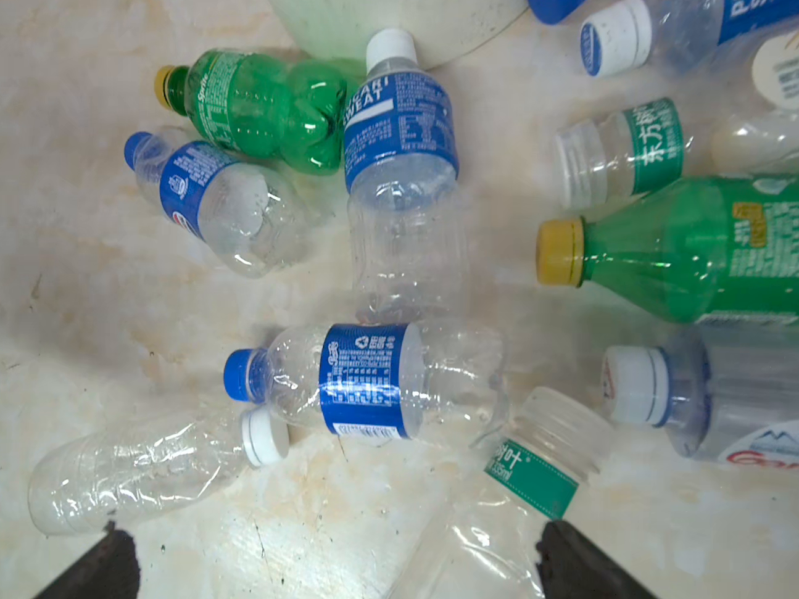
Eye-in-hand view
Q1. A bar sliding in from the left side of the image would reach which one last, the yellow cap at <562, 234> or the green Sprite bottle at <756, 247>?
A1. The green Sprite bottle.

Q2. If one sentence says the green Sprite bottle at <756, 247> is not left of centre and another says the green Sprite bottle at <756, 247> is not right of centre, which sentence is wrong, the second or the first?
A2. The second.

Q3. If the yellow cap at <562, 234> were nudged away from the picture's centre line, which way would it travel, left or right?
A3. Right.

